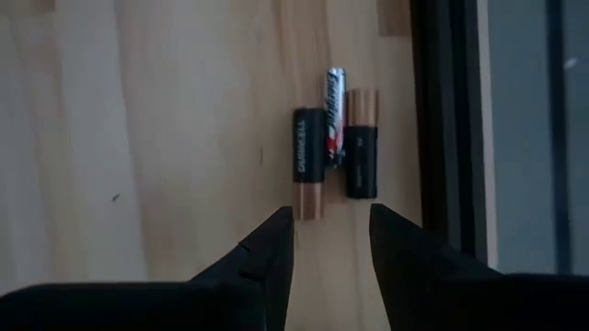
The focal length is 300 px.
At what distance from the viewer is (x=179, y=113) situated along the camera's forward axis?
0.428 feet

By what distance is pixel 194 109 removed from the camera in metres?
0.13

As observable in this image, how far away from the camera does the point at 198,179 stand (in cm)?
13.3

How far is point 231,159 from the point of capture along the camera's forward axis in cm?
13.4

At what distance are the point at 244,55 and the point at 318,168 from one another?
0.198 feet

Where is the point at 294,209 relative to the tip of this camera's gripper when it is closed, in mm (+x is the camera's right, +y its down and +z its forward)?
(-12, 1, 29)

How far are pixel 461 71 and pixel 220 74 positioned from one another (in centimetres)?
10.4

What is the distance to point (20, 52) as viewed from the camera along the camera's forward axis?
12.2cm

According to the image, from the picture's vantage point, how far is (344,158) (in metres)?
0.13

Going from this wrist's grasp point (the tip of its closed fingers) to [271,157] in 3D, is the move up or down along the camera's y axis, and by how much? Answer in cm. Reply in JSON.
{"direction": "up", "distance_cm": 2.3}

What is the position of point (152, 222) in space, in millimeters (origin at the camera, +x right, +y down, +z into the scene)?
(-63, 24, 131)

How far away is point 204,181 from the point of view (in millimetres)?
133

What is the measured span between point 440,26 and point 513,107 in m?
0.07

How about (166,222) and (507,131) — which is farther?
(507,131)

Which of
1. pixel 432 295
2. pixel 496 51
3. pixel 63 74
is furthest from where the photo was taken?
pixel 496 51

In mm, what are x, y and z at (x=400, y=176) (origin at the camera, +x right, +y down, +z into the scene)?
(50, 4, 144)

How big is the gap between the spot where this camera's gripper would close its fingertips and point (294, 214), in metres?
0.03

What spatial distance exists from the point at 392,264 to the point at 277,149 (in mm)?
74

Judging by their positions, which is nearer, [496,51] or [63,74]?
[63,74]

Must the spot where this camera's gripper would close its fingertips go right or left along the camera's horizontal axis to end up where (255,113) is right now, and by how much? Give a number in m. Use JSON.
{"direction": "left", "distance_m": 0.029}

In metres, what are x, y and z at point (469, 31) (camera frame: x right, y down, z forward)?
(0.073, -0.057, 0.125)

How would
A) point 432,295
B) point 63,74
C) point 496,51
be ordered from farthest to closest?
point 496,51 > point 63,74 > point 432,295

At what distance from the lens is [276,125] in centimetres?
13.6

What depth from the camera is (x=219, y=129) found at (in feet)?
0.44

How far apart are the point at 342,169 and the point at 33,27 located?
143 millimetres

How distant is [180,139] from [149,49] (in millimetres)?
41

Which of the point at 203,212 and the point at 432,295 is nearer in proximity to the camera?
the point at 432,295
